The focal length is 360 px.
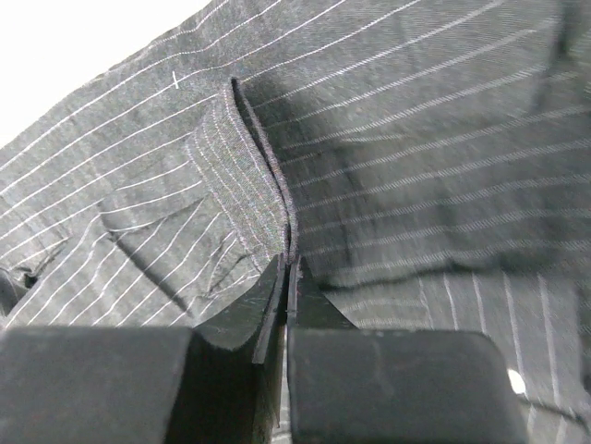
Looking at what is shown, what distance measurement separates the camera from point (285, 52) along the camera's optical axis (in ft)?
0.501

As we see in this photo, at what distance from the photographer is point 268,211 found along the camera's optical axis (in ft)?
0.515

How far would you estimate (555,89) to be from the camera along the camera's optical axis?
0.124m

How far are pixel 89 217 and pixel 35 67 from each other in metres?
0.092

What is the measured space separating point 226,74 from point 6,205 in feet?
0.653

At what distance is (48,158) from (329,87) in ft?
0.591

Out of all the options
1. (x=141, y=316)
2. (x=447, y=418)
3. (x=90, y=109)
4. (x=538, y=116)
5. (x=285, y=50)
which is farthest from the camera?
(x=141, y=316)

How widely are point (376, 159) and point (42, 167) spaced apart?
0.205m

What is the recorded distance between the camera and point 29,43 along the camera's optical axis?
8.07 inches

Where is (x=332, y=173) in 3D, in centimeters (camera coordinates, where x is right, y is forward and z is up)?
(1.4, 16.7, 2.1)

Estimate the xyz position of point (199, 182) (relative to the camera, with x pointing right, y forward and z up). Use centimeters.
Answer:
(-5.6, 19.7, 2.0)

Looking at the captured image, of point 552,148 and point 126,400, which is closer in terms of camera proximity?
point 126,400

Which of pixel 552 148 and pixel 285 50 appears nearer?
pixel 552 148

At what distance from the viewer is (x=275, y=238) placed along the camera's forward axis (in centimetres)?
16.1

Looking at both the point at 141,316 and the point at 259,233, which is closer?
the point at 259,233

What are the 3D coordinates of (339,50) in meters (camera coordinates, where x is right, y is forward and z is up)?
(0.015, 0.145, 0.068)

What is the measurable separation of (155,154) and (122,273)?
0.080m

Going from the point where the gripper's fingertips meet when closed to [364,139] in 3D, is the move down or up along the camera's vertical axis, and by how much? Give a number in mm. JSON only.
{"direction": "up", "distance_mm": 53}

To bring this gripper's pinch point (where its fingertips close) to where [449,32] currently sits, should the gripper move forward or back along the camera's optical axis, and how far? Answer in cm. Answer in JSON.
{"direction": "back", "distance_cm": 2.0}

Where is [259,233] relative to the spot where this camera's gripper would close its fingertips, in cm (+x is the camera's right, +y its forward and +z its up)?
(-1.5, 2.0, 1.2)

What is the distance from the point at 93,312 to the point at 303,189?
0.167m

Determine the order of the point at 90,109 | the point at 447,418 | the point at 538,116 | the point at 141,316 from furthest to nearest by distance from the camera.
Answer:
the point at 141,316, the point at 90,109, the point at 538,116, the point at 447,418

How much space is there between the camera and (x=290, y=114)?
163 mm

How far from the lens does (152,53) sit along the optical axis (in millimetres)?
177

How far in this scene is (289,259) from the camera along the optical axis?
138mm

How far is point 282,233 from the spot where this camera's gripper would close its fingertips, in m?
0.014

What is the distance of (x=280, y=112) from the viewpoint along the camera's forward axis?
16.4 centimetres
